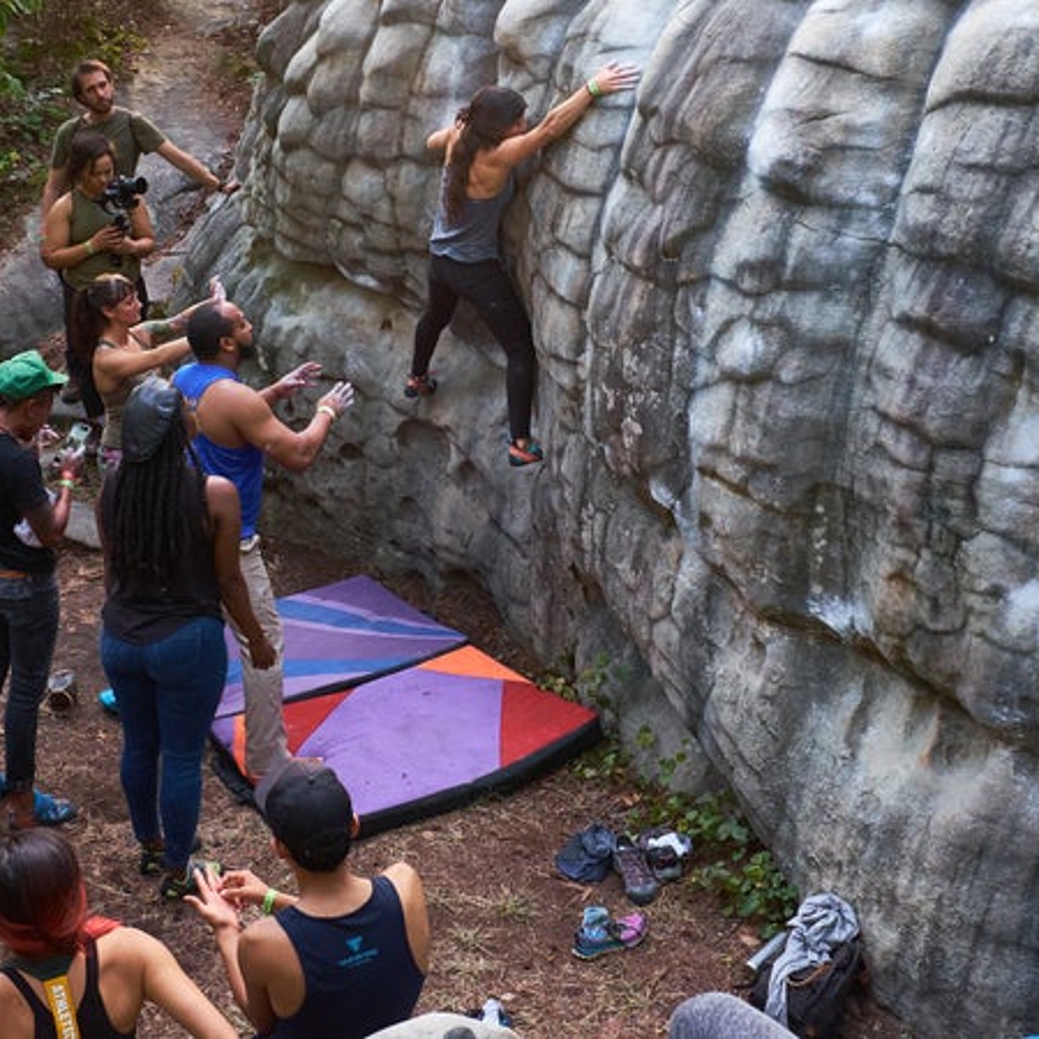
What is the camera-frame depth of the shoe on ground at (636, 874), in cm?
686.5
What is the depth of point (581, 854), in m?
7.016
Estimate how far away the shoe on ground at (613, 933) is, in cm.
653.9
